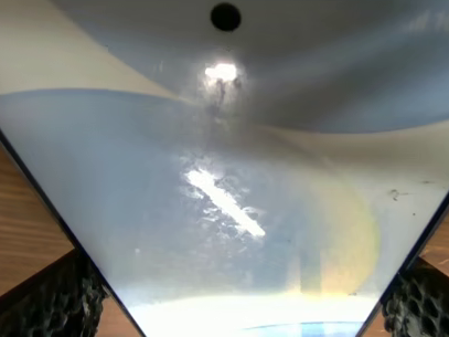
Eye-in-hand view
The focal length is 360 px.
How far is the phone from where the picture was taken? -> 5.9 cm
how about the phone, up or down from the gripper axis in the gripper cam? -> Up
